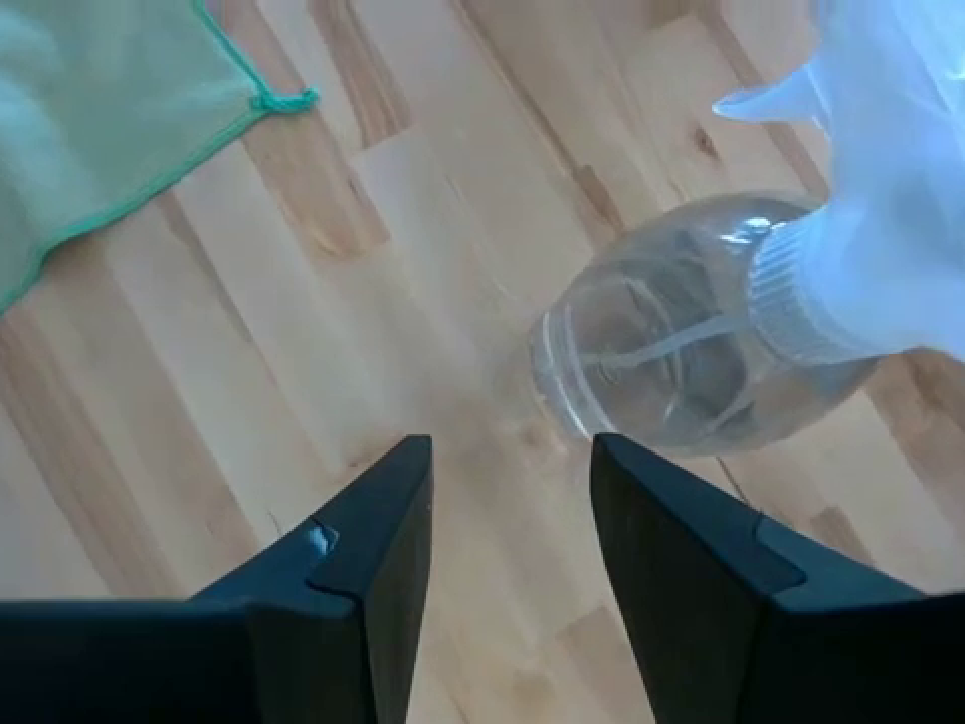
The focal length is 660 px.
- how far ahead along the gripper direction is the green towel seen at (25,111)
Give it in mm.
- About 254 millimeters, forward only.
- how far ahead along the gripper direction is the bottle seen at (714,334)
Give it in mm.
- About 51 millimeters, forward only.
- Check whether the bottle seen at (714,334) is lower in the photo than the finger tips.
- No.
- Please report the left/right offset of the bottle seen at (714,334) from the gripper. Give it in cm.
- Around 4.7 centimeters to the right.
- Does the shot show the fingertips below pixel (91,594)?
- No.
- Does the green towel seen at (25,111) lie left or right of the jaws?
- From what I can see, left.
